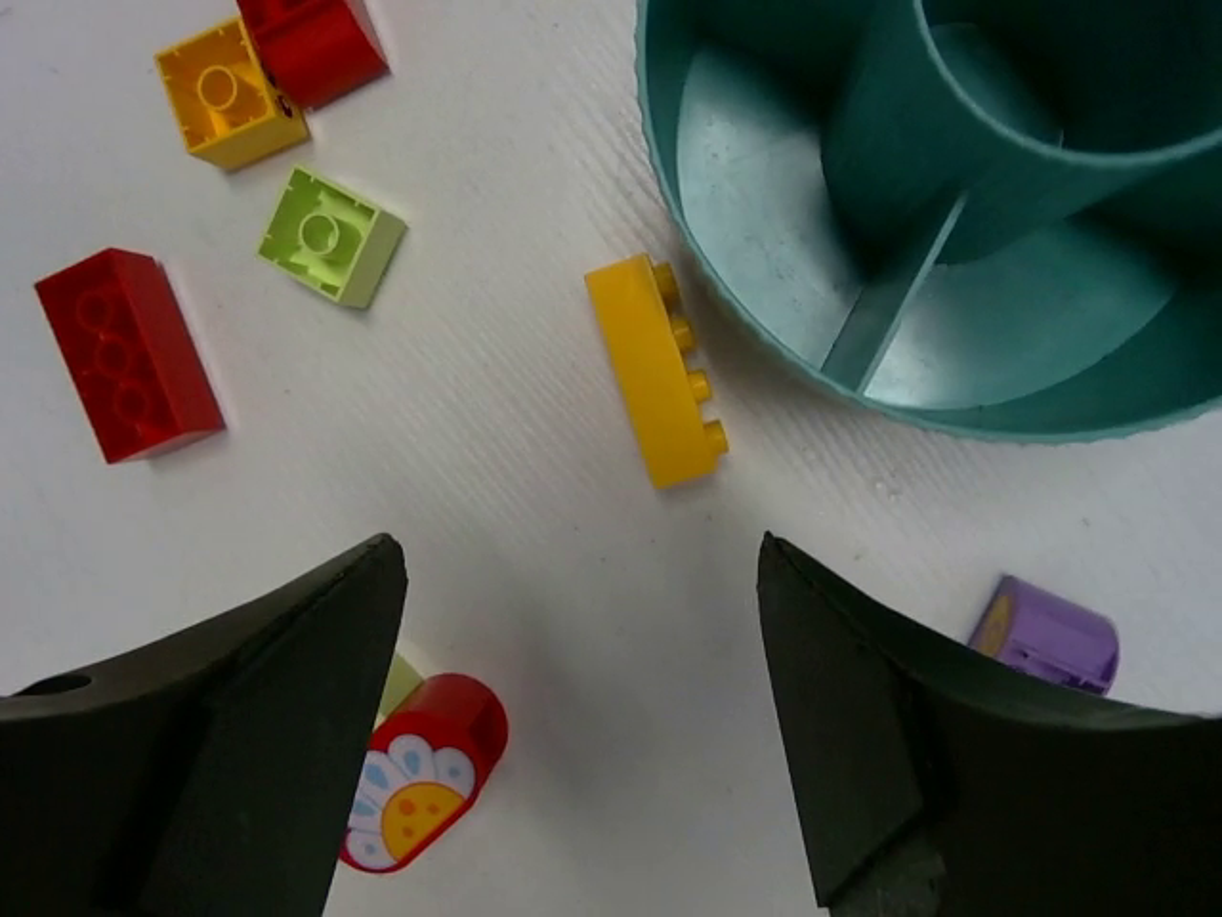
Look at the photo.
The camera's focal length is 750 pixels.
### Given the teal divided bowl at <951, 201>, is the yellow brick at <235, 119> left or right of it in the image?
Left.

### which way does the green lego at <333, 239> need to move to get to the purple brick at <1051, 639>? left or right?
Right.

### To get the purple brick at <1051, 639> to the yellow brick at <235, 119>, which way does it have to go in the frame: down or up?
Up.

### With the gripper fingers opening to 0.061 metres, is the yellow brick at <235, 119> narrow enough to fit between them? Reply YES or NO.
YES.

